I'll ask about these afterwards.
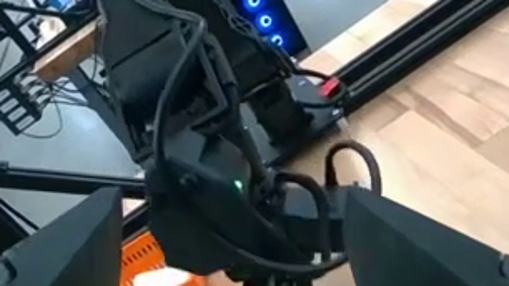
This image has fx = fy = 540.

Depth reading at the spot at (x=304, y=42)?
268.2cm

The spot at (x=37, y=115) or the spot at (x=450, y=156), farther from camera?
the spot at (x=37, y=115)

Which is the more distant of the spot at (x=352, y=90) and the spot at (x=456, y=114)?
the spot at (x=352, y=90)

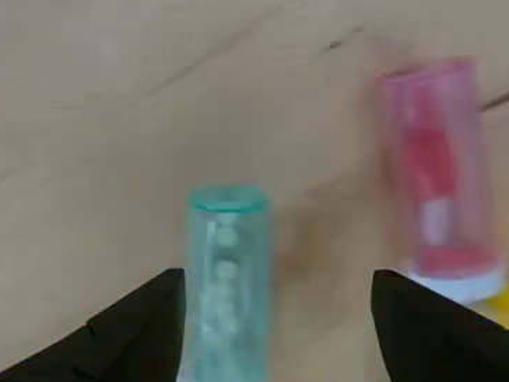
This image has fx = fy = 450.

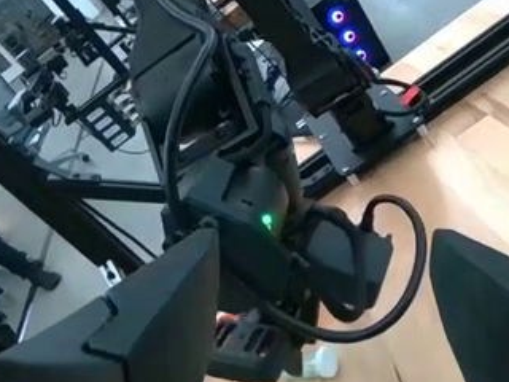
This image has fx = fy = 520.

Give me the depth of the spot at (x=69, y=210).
63.4cm

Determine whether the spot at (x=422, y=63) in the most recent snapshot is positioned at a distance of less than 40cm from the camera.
no

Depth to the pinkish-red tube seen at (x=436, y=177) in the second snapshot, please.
14.7cm

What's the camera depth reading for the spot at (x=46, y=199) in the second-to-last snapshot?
13.5cm

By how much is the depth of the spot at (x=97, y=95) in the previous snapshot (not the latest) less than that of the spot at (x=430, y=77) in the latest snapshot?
54.3cm

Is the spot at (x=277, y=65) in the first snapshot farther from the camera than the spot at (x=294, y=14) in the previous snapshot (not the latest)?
yes

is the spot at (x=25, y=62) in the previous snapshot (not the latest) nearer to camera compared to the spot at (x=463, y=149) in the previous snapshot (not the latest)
yes

